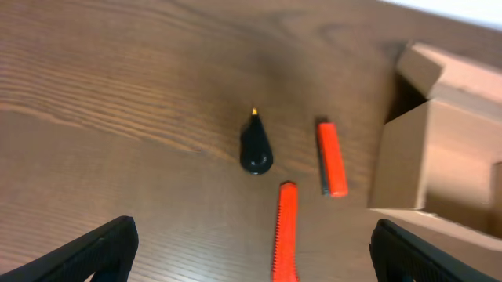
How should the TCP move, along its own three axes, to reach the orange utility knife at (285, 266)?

right by 4.2cm; down by 21.4cm; forward by 15.0cm

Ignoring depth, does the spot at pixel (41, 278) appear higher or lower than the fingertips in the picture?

lower

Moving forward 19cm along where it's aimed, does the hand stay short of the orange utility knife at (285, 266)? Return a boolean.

false

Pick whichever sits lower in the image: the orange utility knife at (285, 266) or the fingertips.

the orange utility knife at (285, 266)

